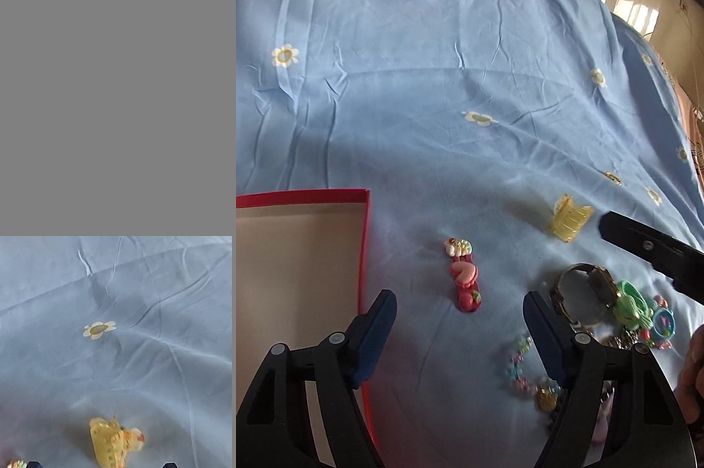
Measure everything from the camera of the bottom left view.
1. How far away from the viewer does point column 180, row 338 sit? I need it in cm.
~26.7 cm.
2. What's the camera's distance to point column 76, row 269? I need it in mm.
~392 mm.
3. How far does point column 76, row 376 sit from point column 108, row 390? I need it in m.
~0.052 m.
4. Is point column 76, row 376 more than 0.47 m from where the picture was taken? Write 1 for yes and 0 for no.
0
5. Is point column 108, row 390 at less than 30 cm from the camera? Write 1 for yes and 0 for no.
1
